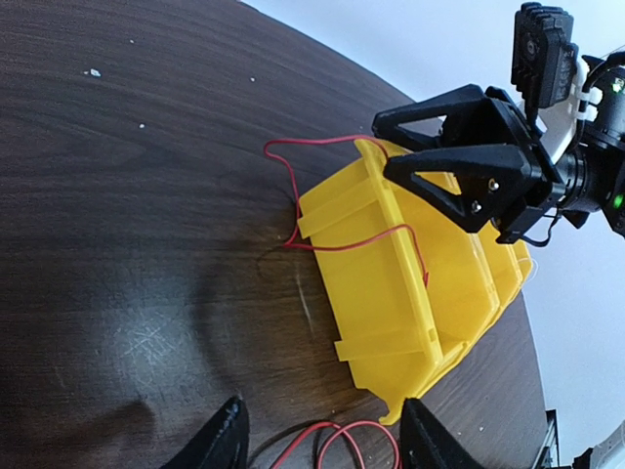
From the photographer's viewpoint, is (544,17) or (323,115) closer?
(544,17)

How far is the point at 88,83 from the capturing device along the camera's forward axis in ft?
0.514

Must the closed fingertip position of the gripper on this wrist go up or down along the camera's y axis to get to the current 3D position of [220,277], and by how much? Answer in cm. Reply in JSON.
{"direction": "up", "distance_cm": 3.4}

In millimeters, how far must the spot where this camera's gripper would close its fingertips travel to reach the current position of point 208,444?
40

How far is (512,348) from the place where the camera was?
1.541ft

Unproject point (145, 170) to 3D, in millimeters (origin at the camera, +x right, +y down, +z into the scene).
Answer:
(-104, -43, 171)

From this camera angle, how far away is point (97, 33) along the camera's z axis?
0.549 feet

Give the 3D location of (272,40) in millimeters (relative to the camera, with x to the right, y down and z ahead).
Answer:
(-53, -221, 308)

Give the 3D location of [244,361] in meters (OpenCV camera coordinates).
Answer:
(-0.043, 0.066, 0.174)

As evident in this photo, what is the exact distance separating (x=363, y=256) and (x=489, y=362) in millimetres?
314

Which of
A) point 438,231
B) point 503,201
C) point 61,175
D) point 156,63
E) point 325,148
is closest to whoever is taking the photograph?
point 61,175

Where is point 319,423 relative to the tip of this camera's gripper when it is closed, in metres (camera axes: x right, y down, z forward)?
(-0.002, 0.060, 0.094)

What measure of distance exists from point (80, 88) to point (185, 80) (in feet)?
0.266

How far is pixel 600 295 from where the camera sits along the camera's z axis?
523 millimetres

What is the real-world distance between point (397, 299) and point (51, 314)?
0.185m

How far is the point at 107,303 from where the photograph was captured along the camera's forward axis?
13.5cm

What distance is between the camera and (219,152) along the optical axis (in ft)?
0.698

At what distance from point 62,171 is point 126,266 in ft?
0.212

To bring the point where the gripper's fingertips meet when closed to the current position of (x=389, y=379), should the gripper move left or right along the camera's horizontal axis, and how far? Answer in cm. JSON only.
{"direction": "right", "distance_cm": 4.3}

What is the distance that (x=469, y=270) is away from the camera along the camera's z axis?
0.259 metres

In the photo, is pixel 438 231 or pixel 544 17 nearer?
pixel 544 17

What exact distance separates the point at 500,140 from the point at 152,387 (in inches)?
9.55

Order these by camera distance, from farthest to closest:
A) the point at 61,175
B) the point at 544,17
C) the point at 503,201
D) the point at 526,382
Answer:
the point at 526,382, the point at 503,201, the point at 61,175, the point at 544,17

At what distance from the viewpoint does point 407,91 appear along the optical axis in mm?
555

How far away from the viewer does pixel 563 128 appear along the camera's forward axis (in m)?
0.149

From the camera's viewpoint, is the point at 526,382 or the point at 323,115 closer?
the point at 323,115

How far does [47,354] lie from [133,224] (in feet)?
0.268
